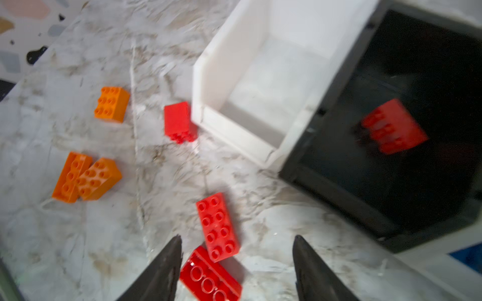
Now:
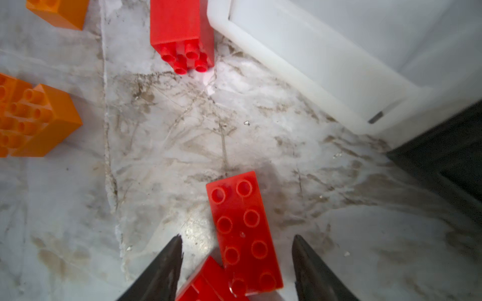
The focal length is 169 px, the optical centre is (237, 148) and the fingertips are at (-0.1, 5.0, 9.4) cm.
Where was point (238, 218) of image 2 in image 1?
[212, 217]
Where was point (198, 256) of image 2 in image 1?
[193, 248]
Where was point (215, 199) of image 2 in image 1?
[200, 209]
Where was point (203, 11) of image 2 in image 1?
[189, 118]
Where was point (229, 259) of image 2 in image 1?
[208, 240]
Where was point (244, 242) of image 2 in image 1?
[216, 230]
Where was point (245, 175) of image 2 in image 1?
[215, 194]
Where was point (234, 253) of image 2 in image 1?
[211, 237]
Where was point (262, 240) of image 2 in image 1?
[225, 227]
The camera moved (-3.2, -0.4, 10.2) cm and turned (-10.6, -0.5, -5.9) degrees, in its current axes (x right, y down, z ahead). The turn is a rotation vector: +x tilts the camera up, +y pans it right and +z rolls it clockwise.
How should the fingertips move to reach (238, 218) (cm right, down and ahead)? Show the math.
Match in image 1: (212, 217)
Lens distortion: small, but non-square pixels can throw off triangulation
Depth ≈ 10.0 cm
Right of the camera ≈ 0.1 cm
Down from the camera ≈ 3.9 cm
Offset = (right, down, depth) − fingertips = (0.1, 3.9, 10.0) − (-0.1, 5.0, 9.4) = (0.2, -1.1, 0.6) cm
Is that point where the fingertips would close? maybe
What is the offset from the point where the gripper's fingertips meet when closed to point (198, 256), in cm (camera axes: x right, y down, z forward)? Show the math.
Match in image 1: (193, 248)
Lens distortion: small
With the camera's turn undone = (193, 248) rotated by (10.6, 0.5, 5.9) degrees = (190, 205)
Disparity in y = 205 − 256 = -51 px
Pixels from centre = 205 − 148 = 57 px
Depth = (focal length × move down − pixels from centre × move ahead) / disparity = (169 × (-0.4) − 57 × 10.2) / (-51) = (-67.6 − 581.4) / (-51) = -649 / (-51) = 12.7 cm
Right of the camera ≈ -2.9 cm
Down from the camera ≈ 7.6 cm
Offset = (right, down, depth) − fingertips = (-2.9, 7.6, 12.7) − (-0.1, 5.0, 9.4) = (-2.8, 2.6, 3.3) cm
Is that point where the fingertips would close? no
